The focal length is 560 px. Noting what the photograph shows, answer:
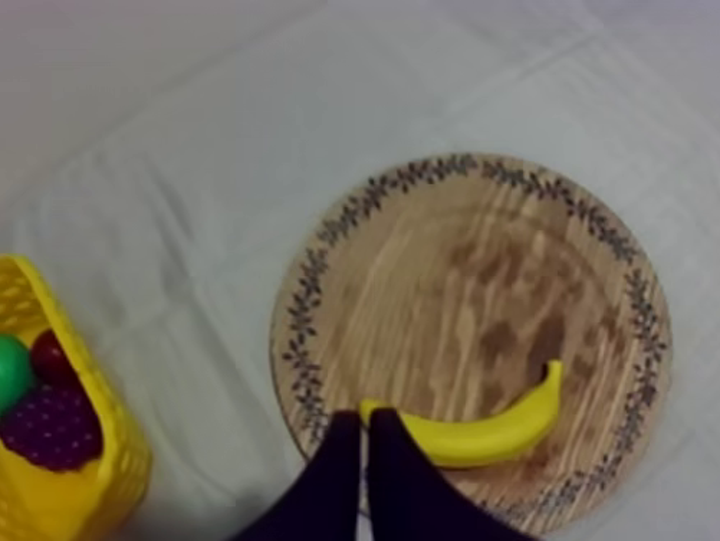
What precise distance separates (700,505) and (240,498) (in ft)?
1.153

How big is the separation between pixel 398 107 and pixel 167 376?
0.310 metres

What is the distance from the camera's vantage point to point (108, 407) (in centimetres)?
32.8

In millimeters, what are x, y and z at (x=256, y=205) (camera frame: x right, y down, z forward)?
(-90, -57, 477)

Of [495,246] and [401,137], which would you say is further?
[401,137]

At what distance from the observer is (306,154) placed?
1.593 ft

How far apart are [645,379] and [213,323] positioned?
1.099 ft

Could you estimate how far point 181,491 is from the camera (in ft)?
1.308

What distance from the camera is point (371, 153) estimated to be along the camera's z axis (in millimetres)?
476

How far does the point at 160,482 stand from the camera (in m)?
0.399

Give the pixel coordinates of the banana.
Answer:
[486, 428]

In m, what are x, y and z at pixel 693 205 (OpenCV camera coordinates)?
(0.290, -0.057, 0.419)

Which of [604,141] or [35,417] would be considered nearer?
[35,417]

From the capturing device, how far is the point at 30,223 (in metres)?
0.509

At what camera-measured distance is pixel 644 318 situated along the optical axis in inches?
13.52

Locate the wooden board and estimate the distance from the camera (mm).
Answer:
(472, 259), 391 mm

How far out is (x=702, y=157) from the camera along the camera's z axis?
17.09 inches

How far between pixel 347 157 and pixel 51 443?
0.348 metres
